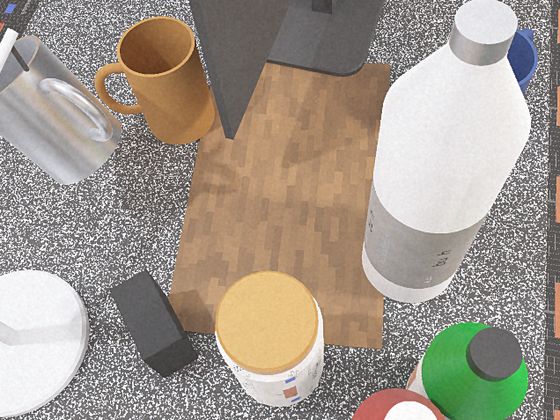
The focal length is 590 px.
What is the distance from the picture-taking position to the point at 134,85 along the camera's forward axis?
571mm

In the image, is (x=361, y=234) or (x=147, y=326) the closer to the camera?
(x=147, y=326)

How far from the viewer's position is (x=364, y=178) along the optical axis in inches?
24.14

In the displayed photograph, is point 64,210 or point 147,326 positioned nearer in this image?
point 147,326

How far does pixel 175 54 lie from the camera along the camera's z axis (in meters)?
0.624

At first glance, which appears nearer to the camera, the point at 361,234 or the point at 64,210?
the point at 361,234

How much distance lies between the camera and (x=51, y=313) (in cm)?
55.7

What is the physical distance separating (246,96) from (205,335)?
0.226 metres

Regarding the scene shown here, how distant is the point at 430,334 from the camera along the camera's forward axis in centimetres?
53.8

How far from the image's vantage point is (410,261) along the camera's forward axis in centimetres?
46.5

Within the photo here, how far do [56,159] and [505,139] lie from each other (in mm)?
345

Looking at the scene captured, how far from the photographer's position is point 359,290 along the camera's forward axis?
1.834ft

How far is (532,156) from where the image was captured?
0.614 metres

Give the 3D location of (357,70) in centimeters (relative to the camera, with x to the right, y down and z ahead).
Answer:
(8.7, -15.8, 66.9)

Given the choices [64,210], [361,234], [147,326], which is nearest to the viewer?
[147,326]

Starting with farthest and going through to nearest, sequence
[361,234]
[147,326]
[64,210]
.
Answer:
[64,210] > [361,234] > [147,326]

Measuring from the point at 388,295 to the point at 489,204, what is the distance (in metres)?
0.178

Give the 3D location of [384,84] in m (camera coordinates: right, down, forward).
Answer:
(0.117, -0.142, 0.666)

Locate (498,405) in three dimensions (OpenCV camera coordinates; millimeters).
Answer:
(139, 124, 378)

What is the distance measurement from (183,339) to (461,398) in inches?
8.70

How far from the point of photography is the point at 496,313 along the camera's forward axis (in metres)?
0.542

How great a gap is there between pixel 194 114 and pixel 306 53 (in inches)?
6.31

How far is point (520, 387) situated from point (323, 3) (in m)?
0.484
